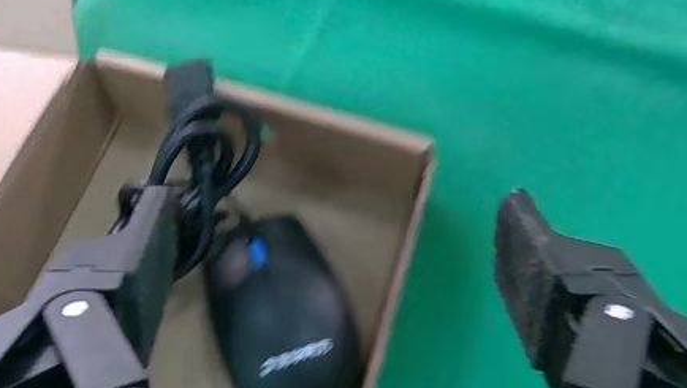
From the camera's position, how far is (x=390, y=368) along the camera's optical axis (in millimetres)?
319

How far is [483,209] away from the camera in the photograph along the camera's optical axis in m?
0.356

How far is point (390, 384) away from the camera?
0.316 meters

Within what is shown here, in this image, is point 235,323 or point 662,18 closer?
point 235,323

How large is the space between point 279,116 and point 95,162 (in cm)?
11.1

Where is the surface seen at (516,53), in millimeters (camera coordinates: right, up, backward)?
(99, 81, -403)

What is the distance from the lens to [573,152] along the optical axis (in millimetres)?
373

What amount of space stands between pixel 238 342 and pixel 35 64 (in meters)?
0.171

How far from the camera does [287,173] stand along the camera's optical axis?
0.359 metres

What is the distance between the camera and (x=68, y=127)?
33.7 cm

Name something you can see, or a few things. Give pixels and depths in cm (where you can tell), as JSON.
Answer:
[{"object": "power cord", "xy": [198, 159]}, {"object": "mouse", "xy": [285, 330], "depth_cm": 29.2}]

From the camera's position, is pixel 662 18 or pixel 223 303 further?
pixel 662 18

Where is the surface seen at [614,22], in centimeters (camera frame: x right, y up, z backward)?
(15.9, 10.1, -41.6)

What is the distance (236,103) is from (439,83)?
13.1 centimetres

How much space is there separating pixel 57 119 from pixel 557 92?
0.875 feet

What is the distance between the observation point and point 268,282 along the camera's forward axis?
1.001ft

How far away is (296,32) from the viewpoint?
1.335ft
